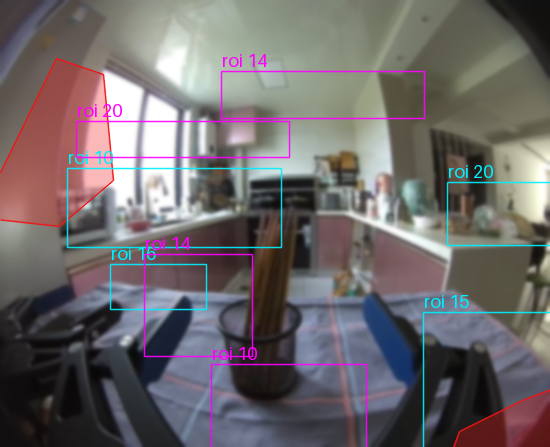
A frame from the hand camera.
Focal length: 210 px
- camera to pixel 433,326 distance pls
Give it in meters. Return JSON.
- {"answer_m": 0.27}
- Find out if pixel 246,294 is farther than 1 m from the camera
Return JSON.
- {"answer": true}
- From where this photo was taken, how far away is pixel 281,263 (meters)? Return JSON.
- {"answer_m": 0.26}
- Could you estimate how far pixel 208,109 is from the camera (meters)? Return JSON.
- {"answer_m": 2.50}
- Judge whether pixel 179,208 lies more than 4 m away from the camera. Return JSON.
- {"answer": false}
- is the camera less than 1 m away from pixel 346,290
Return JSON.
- {"answer": false}
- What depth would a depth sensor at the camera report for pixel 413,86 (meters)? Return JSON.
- {"answer_m": 1.57}
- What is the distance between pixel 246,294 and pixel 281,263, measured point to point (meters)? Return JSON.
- {"answer_m": 1.96}
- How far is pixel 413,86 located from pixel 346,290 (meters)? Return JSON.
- {"answer_m": 2.41}
